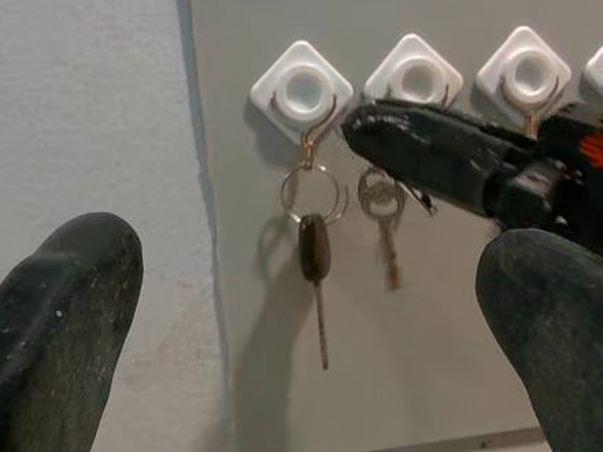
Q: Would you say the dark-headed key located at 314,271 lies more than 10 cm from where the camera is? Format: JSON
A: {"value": true}
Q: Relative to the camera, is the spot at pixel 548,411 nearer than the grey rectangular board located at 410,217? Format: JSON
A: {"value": true}
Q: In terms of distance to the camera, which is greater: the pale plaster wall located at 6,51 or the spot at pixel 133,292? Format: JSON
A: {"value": "pale plaster wall located at 6,51"}
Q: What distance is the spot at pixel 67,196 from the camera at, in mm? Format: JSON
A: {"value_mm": 263}
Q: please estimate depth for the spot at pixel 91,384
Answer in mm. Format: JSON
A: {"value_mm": 79}
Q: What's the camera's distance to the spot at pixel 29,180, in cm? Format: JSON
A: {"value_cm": 25.8}
